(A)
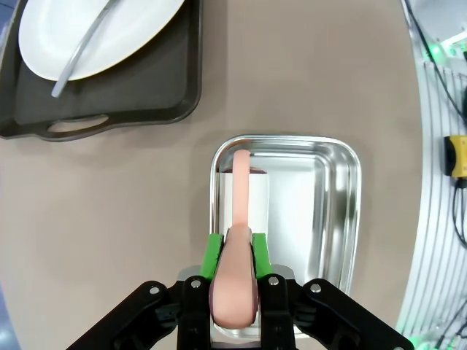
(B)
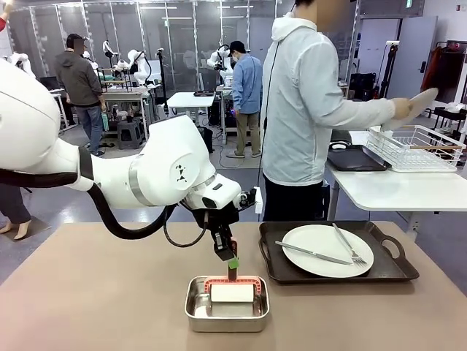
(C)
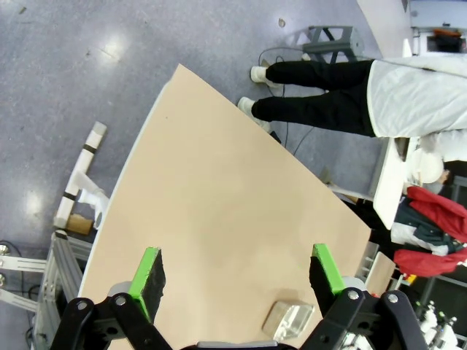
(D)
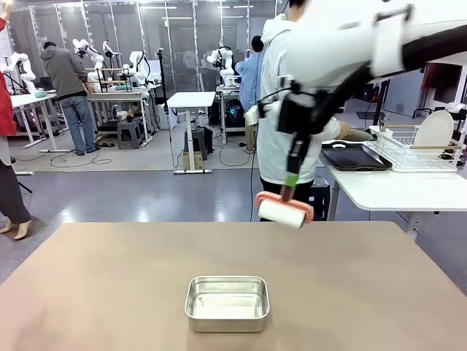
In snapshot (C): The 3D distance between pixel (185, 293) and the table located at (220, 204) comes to 18.6 cm.
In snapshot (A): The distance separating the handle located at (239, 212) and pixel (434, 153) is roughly 46.5 cm.
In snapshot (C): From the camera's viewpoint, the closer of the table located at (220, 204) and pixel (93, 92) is the table located at (220, 204).
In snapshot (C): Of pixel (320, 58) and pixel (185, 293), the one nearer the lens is pixel (185, 293).
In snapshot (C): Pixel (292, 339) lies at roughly 83.0 cm from the camera.
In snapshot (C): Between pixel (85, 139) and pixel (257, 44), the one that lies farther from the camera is pixel (257, 44).
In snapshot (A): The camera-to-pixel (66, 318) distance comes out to 28.0 cm.
